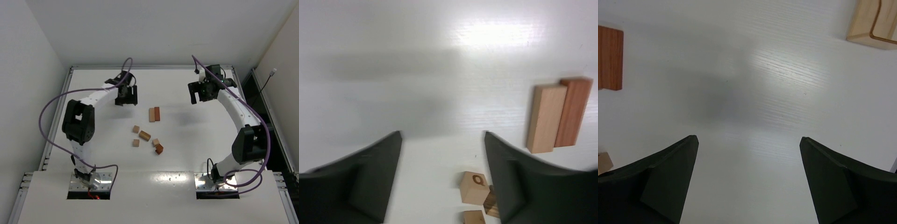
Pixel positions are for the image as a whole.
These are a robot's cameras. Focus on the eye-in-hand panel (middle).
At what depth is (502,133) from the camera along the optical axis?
9.35 inches

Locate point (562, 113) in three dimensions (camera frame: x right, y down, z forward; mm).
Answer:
(135, 2, 218)

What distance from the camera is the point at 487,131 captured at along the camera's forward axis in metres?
0.234

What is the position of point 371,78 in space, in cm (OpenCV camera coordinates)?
(-8.4, -3.6, 19.4)

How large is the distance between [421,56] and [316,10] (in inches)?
3.95

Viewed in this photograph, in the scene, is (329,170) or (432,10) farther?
(432,10)

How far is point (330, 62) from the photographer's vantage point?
0.183 meters

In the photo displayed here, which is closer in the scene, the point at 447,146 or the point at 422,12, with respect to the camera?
the point at 422,12

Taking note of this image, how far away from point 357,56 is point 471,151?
174 millimetres

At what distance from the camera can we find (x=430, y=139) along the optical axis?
0.231 m

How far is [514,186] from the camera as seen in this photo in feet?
0.266

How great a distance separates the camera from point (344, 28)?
0.172 metres

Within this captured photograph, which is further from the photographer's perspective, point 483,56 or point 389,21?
point 483,56

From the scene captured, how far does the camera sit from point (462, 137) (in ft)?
0.771

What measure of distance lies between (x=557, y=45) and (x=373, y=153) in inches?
8.27

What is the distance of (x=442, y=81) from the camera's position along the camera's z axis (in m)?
0.202

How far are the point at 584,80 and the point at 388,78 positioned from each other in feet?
0.714
